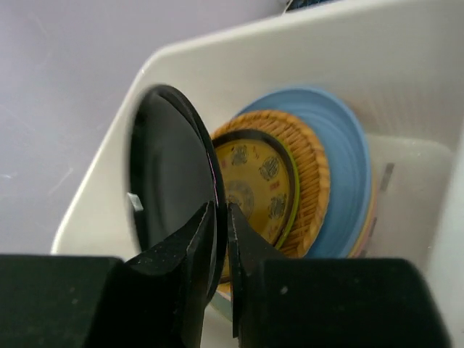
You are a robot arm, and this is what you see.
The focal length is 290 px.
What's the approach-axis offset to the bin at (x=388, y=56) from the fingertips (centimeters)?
10.6 cm
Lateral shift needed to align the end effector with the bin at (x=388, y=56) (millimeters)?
Right: 113 mm
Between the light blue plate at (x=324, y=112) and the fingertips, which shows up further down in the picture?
The fingertips
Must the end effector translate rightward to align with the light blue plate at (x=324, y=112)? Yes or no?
Yes
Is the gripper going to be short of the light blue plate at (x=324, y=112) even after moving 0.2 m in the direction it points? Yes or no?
No
